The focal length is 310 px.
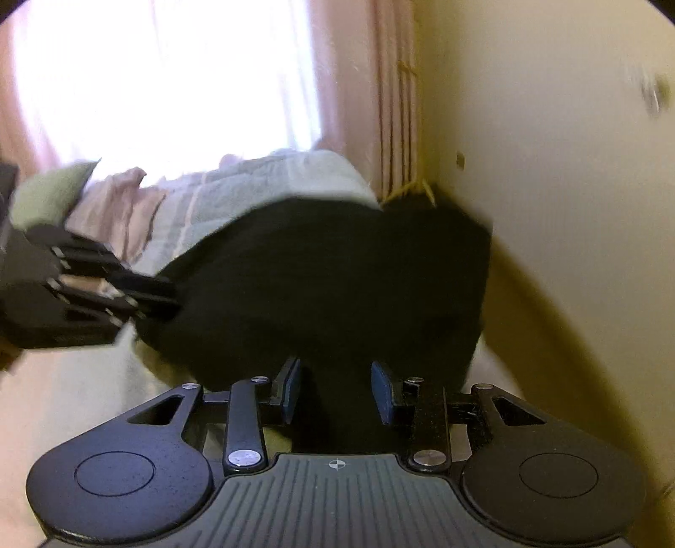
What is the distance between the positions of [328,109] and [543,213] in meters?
1.182

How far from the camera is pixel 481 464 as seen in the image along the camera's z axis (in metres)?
0.053

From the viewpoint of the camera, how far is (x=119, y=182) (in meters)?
0.789

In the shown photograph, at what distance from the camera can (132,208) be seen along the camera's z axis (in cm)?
82.9

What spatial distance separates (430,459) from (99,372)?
2.367 feet

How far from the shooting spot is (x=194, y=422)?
73mm

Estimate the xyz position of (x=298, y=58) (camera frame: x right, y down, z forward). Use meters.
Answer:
(-0.143, -1.127, 1.218)

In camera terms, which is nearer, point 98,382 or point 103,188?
point 98,382

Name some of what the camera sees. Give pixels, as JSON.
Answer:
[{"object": "green pillow", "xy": [50, 189]}, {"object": "bright window", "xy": [168, 84]}]

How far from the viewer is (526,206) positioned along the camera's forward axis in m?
1.165

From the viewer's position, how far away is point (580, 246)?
926mm

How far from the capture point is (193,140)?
1.343 m

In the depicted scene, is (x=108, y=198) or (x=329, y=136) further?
(x=329, y=136)

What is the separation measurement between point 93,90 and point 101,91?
0.049 m

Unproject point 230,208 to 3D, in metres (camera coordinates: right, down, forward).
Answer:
(-0.319, -0.276, 0.974)

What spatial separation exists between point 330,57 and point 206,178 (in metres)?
0.888

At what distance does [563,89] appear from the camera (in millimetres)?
748

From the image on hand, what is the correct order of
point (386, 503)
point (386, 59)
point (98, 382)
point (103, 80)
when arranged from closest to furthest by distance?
point (386, 503)
point (98, 382)
point (103, 80)
point (386, 59)
